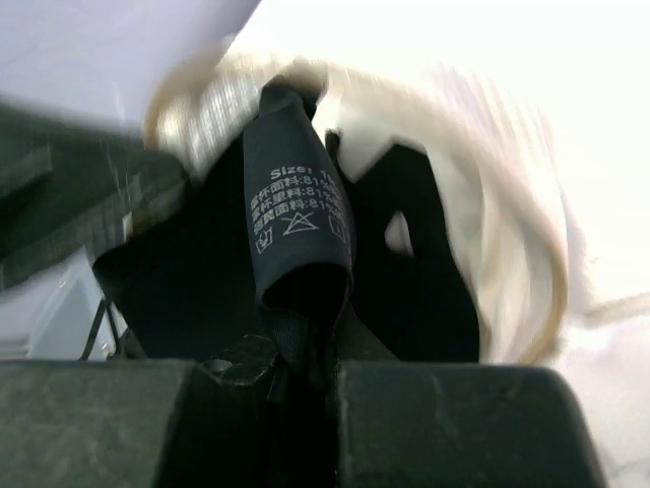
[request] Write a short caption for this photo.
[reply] A gripper holds a black garment with a printed care label in front of a whitish container.
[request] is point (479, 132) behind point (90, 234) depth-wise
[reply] yes
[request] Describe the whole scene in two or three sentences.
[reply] A dark gripper holds a piece of black fabric, probably a bra, with pale printed text and care symbols on it. Behind it is a whitish container with a beige rim, blurred in places. The surroundings are bright and mostly white, with a pale greyish area at the upper left.
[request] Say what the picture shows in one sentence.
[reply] The picture shows a close-up of black fabric printed with a size, Chinese text and laundry symbols, held by a dark gripper near a pale container with a beige rim.
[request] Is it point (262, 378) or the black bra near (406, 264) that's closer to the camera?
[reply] point (262, 378)
